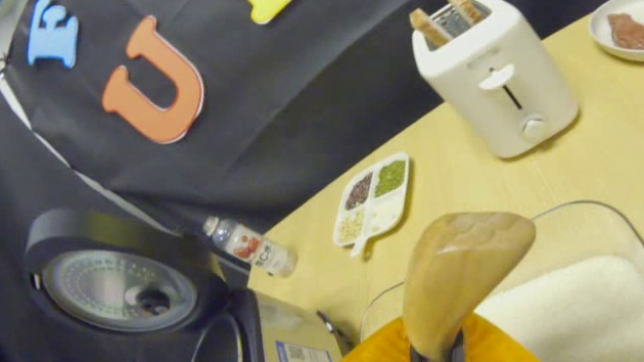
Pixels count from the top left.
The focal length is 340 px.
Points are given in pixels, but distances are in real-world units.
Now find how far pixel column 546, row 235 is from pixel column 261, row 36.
About 25.7 inches.

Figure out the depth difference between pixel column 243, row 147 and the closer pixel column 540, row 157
About 19.1 inches.

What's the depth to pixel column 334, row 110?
About 27.6 inches.

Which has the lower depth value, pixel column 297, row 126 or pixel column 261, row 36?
Pixel column 261, row 36.

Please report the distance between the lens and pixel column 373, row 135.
About 28.5 inches.

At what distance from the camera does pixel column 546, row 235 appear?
About 9.9 inches.

